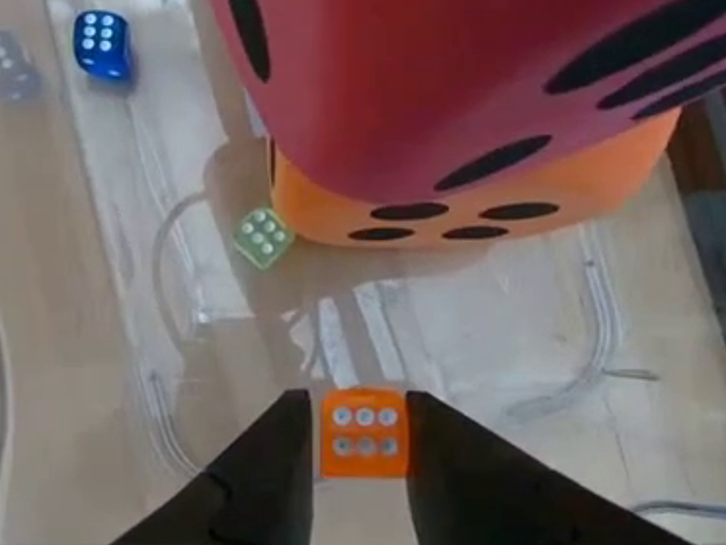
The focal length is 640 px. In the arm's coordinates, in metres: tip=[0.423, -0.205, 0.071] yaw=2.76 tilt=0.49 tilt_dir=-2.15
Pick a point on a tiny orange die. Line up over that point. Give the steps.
Tiny orange die: at (365, 434)
Going straight down, the gripper lands at: (368, 419)
Gap right in the image ≈ -0.002 m
Gap up in the image ≈ -0.002 m
Image right, in the arm's axes = (cos(yaw), sin(yaw)) = (cos(2.76), sin(2.76)) = (-0.928, 0.372)
Image up, in the arm's axes = (-sin(yaw), cos(yaw)) = (-0.372, -0.928)
Move = gap right × image right + gap up × image up = -0.002 × (-0.928, 0.372) + (-0.002) × (-0.372, -0.928) = (0.003, 0.001) m
Target = tip + move = (0.423, -0.205) + (0.003, 0.001) = (0.426, -0.204) m
Distance to move = √(0.003² + 0.001²) = 0.003 m
Lined up before the move (within 0.02 m)? 0.003 < 0.02, so yes
